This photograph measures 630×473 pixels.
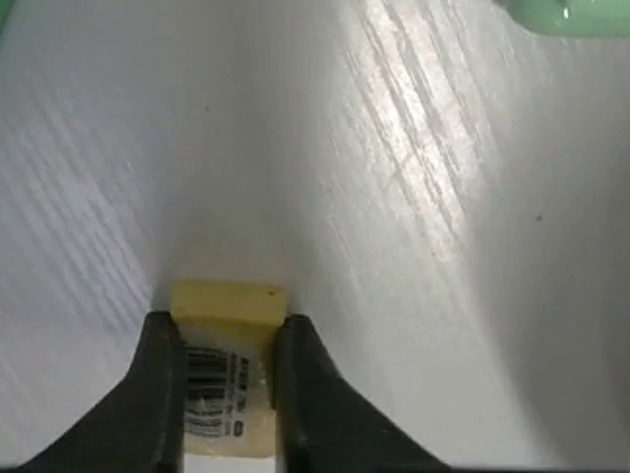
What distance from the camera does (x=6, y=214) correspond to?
13.6cm

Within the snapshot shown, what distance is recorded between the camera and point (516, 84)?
0.13 metres

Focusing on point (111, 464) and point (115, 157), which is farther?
point (115, 157)

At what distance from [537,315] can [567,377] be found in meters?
0.02

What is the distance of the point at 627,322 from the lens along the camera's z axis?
157 mm

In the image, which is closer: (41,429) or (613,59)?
(613,59)

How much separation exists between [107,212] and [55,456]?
0.07m

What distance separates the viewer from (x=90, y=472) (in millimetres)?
72

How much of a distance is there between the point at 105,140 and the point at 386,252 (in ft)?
0.18

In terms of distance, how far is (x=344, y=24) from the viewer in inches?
4.94

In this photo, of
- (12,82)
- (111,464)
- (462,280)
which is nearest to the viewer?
(111,464)

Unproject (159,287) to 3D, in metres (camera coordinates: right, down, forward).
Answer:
(-0.030, 0.010, 0.145)

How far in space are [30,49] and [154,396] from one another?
0.209 feet

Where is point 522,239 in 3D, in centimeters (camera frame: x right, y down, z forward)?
(3.8, 0.0, 14.6)

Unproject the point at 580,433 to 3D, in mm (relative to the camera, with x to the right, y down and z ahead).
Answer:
(57, 42, 169)

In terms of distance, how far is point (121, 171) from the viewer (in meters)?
0.13

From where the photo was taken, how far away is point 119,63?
125 mm

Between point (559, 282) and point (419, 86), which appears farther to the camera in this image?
point (559, 282)

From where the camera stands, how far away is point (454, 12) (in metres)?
0.13

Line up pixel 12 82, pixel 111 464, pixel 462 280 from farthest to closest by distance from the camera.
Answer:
pixel 462 280, pixel 12 82, pixel 111 464

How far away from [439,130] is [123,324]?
0.232 feet

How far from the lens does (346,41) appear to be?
127mm

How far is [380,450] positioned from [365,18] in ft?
0.24
